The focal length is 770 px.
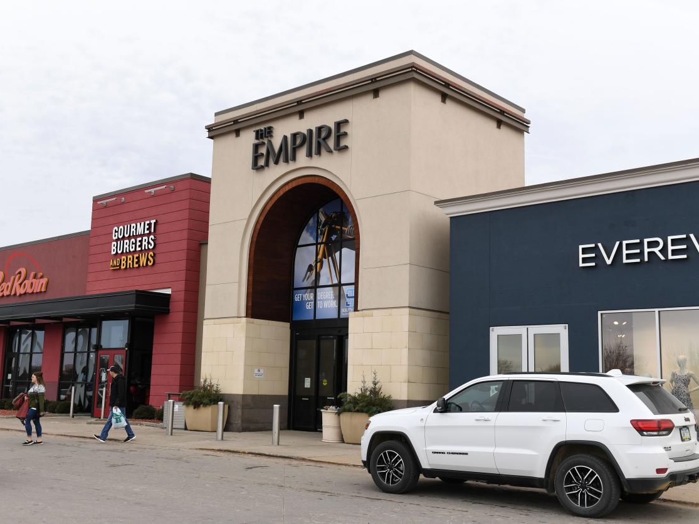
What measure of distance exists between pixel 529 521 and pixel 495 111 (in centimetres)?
1514

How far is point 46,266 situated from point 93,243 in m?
3.76

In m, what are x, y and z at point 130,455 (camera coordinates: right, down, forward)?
(-4.50, 3.97, 15.67)

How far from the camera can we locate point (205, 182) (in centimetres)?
2746

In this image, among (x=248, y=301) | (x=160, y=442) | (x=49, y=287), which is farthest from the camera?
(x=49, y=287)

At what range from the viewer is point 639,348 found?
1528cm

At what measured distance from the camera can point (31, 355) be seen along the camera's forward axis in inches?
1258

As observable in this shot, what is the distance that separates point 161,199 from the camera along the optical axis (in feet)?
91.6

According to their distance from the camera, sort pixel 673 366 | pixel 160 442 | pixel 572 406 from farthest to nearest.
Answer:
pixel 160 442 → pixel 673 366 → pixel 572 406

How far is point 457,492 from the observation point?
38.5 feet

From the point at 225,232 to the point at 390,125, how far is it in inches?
267

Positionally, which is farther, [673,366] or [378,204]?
[378,204]

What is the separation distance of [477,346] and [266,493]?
8.03 metres

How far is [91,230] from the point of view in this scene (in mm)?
30370

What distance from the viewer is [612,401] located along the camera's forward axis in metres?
9.84

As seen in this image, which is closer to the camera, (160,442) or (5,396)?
(160,442)

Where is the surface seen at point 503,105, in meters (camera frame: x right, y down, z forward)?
(4.55, -4.62, 22.69)

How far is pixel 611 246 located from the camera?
15895mm

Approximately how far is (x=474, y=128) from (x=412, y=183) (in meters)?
3.61

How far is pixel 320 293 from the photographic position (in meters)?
23.1

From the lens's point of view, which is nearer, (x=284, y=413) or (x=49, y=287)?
(x=284, y=413)

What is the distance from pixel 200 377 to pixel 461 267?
9.45 metres

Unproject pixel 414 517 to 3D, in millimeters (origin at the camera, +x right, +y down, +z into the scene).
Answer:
(784, 3104, 9328)
